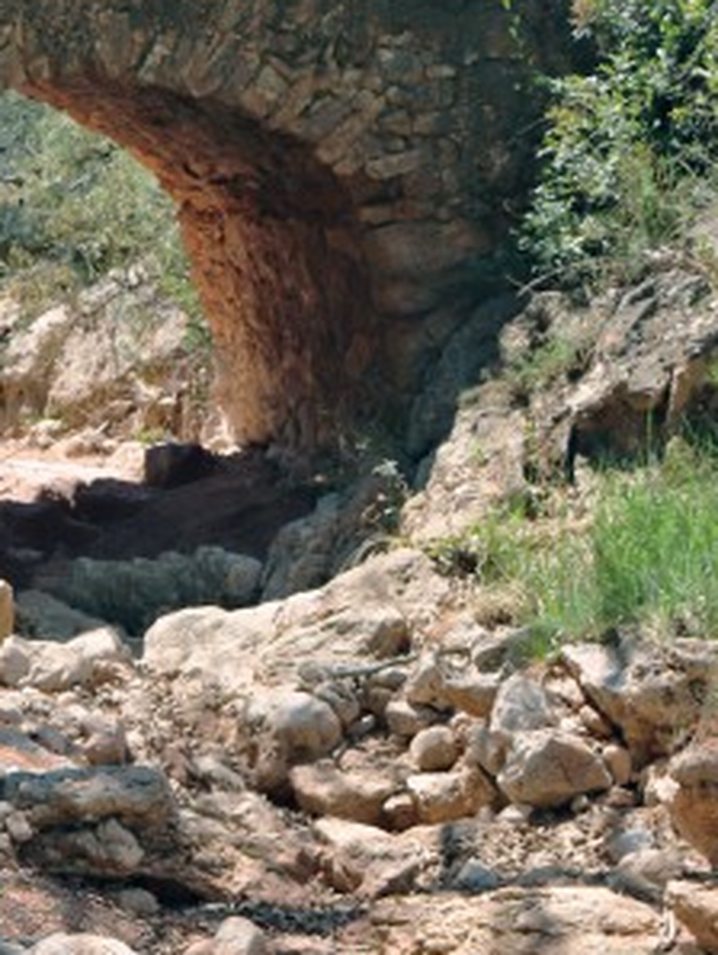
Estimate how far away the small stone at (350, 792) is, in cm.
661.7
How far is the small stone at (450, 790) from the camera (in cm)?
644.9
